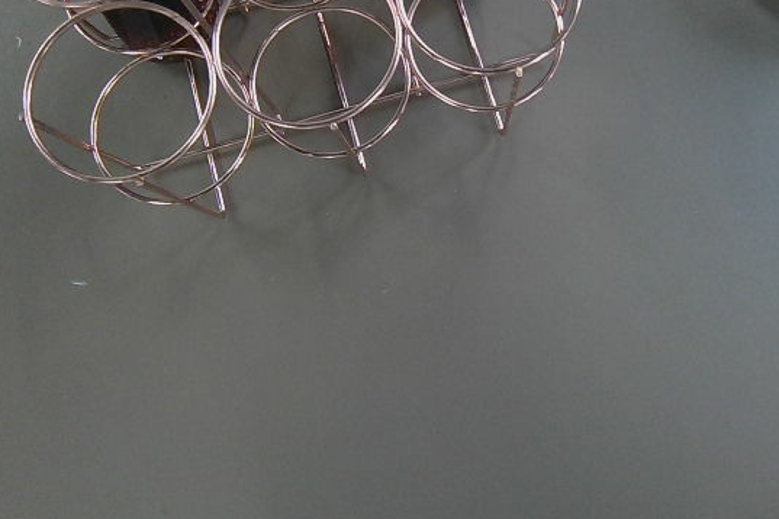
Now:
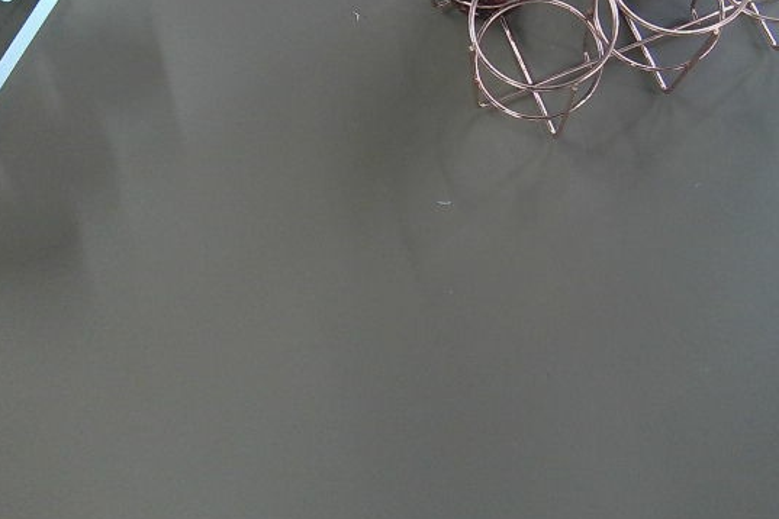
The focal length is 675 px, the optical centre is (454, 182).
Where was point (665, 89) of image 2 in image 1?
[364, 169]
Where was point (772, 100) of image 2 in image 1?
[490, 195]
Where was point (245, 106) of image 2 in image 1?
out of view
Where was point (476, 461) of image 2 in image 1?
out of view
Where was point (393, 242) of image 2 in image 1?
[10, 326]
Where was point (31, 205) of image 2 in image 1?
out of view
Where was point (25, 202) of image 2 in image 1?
out of view
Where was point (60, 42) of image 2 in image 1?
out of view
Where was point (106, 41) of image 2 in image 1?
out of view
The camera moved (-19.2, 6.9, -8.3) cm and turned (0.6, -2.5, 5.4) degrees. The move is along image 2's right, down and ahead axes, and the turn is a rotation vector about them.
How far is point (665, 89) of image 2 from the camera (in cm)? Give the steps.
In image 1: (364, 169)
Lens distortion: small
Without the rotation = (364, 169) rotated by (-0.6, 2.5, -5.4) degrees = (393, 183)
Shift in x = 393 - 665 = -272 px
Pixels from centre = 393 - 454 = -61 px
Depth = (focal length * move right - pixels from centre * move ahead) / shift = (675 * (-19.2) - (-61) * (-8.3)) / (-272) = (-12960 - 506.3) / (-272) = -13466.3 / (-272) = 49.5 cm
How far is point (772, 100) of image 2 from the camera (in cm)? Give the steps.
In image 1: (490, 195)
Lens distortion: small
Without the rotation = (490, 195) rotated by (-0.6, 2.5, -5.4) degrees = (521, 197)
Shift in x = 521 - 772 = -251 px
Pixels from centre = 521 - 454 = 67 px
Depth = (focal length * move right - pixels from centre * move ahead) / shift = (675 * (-19.2) - 67 * (-8.3)) / (-251) = (-12960 - (-556.1)) / (-251) = -12403.9 / (-251) = 49.4 cm
